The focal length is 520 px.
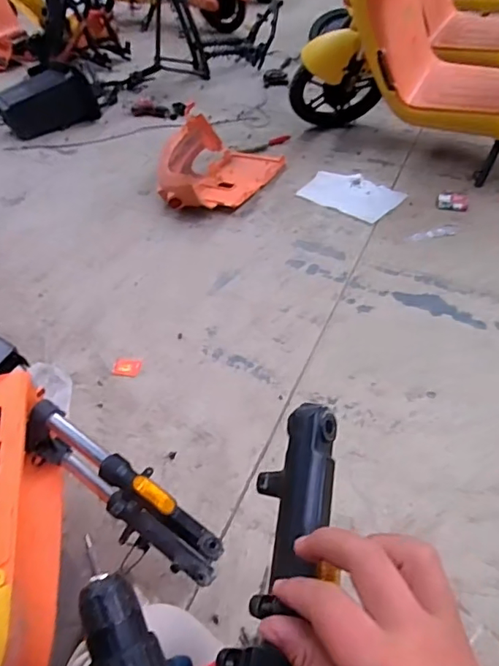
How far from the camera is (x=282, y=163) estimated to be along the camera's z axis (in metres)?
1.893

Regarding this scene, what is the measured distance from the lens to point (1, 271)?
5.042 ft

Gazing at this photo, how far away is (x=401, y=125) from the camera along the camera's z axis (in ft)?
6.775

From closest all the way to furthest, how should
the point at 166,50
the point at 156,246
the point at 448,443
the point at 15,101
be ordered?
the point at 448,443
the point at 156,246
the point at 15,101
the point at 166,50

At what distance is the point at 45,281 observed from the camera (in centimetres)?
149.8

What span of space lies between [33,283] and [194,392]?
2.139ft

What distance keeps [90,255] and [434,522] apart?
3.841ft

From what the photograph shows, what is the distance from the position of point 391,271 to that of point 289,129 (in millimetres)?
941

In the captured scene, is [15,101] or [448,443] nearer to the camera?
[448,443]

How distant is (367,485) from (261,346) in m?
0.413

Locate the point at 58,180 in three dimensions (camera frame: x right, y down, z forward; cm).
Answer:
(-73.4, -58.5, 197.4)

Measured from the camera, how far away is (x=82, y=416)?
3.683 feet

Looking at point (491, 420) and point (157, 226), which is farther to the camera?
point (157, 226)

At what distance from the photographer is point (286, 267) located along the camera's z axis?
4.819ft

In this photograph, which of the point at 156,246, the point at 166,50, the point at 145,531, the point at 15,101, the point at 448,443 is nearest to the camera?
the point at 145,531

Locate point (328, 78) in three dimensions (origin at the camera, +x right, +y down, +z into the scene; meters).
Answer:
(0.284, -0.914, 1.848)

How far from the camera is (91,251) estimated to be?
1.566 meters

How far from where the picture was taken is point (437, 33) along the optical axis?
6.756 feet

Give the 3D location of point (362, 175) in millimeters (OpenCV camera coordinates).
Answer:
(396, -556, 1812)

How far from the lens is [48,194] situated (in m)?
1.889

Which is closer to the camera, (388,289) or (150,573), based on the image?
(150,573)

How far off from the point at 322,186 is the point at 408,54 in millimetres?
488

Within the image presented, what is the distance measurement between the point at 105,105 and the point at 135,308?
1495 mm
